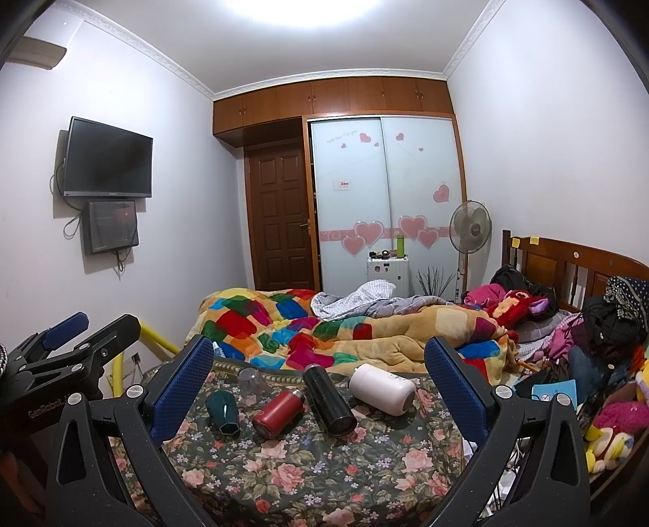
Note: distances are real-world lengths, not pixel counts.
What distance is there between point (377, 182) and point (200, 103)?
1.99 meters

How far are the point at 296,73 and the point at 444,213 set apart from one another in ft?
6.75

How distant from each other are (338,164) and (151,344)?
219.7cm

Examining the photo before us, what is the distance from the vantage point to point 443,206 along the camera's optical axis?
7.098 ft

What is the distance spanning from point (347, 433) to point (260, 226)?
2911mm

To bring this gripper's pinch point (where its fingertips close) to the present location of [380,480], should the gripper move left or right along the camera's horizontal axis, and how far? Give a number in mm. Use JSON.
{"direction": "right", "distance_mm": 107}

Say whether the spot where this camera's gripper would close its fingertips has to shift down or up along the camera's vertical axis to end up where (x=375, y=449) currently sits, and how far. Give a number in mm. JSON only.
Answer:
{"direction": "down", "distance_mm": 303}

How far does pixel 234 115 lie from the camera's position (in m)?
2.24

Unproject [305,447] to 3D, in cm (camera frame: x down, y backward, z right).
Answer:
(34.6, -39.5, -2.1)

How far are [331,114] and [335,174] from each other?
631mm

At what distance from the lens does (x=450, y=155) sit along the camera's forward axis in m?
2.05

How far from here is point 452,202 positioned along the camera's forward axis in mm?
2141

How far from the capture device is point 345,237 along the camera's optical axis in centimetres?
237.7

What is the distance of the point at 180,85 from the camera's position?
62.24 inches

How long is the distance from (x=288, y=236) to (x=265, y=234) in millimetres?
308

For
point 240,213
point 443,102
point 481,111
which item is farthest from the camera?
point 240,213

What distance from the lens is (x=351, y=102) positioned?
2072 mm

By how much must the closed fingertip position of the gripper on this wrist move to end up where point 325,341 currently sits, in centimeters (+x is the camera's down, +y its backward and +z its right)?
(26.6, -88.6, 3.5)

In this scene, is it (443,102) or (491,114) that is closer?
(491,114)

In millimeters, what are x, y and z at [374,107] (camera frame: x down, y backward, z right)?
(-1574, -2052, 566)

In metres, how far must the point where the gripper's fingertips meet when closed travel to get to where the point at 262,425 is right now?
0.40

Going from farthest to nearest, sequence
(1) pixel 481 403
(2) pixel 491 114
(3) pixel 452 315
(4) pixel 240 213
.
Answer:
(4) pixel 240 213, (2) pixel 491 114, (3) pixel 452 315, (1) pixel 481 403

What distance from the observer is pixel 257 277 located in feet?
10.58

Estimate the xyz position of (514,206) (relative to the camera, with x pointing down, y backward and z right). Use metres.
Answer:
(-0.431, -1.300, 1.373)

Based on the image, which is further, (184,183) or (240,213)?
(240,213)

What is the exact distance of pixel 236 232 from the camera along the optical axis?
2981 mm

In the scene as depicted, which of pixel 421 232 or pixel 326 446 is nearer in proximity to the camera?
pixel 326 446
